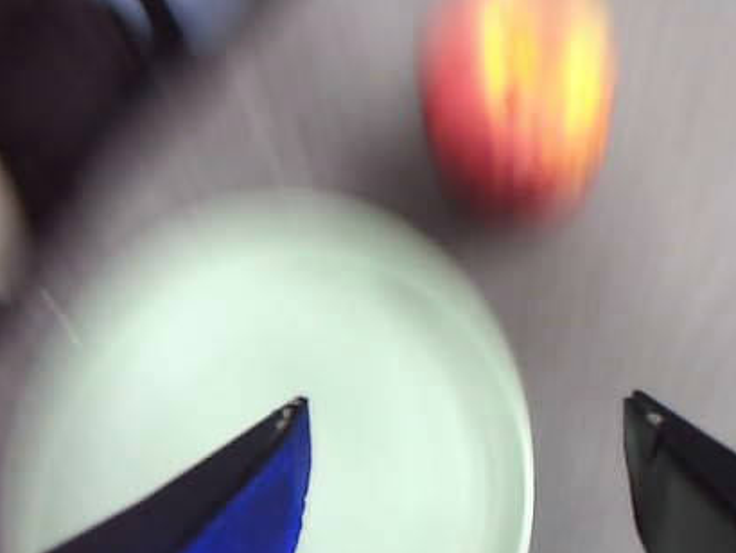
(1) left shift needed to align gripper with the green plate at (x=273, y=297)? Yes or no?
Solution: Yes
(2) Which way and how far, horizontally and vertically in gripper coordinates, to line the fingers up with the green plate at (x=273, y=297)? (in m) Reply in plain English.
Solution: The in-plane displacement from the gripper axis to the green plate at (x=273, y=297) amounts to 0.09m to the left and 0.07m down.
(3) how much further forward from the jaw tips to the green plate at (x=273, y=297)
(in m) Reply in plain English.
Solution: The gripper's remaining advance to be level with the green plate at (x=273, y=297) is 0.22m.
